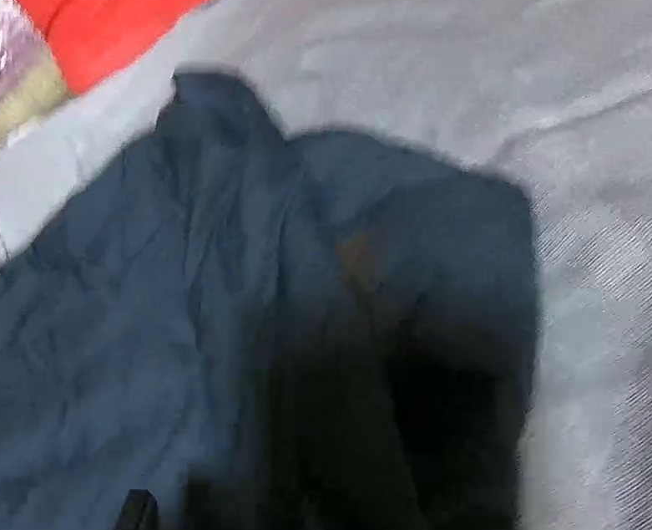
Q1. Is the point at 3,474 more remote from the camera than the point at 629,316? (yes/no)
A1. Yes

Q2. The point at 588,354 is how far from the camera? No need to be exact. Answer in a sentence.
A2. Looking through the camera, the point at 588,354 is about 144 millimeters away.

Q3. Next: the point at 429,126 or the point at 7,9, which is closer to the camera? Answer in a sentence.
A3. Comparing the point at 429,126 with the point at 7,9, the nearer to the camera is the point at 429,126.

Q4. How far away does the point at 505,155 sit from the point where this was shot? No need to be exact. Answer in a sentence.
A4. The photo places the point at 505,155 at a depth of 210 millimeters.

